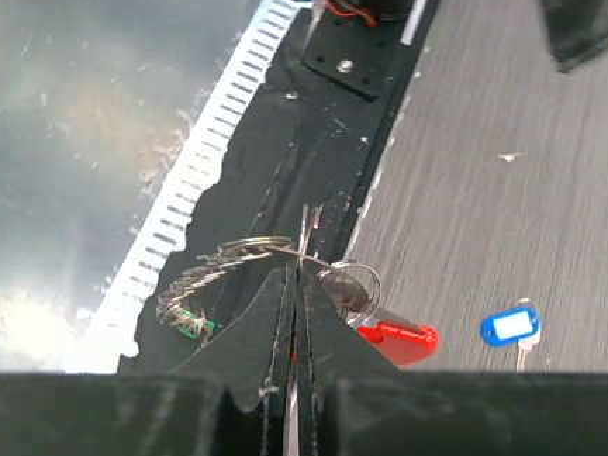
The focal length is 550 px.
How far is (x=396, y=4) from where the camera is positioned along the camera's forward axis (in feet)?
1.436

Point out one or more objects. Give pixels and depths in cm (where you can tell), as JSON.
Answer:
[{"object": "green key", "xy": [183, 330], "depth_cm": 35.8}, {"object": "keyring", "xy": [348, 282]}]

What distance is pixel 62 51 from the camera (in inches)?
15.39

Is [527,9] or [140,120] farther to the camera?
[527,9]

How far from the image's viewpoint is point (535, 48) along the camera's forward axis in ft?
1.652

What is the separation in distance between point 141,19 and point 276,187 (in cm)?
16.6

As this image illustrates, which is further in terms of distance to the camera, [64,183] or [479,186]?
[479,186]

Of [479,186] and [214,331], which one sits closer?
[214,331]

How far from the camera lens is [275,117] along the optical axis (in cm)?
41.6

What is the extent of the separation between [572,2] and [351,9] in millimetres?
339

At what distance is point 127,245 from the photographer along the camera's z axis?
36.5 centimetres

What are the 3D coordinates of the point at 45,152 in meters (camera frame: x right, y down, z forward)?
(-0.174, -0.051, 0.368)

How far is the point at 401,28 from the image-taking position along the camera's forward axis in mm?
465

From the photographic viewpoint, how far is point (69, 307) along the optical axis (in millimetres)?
346

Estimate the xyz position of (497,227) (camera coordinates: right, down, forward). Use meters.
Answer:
(0.154, -0.001, 0.439)

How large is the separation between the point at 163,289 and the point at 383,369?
29.8 cm

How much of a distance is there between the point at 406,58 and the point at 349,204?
0.480 feet

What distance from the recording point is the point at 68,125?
1.237 ft
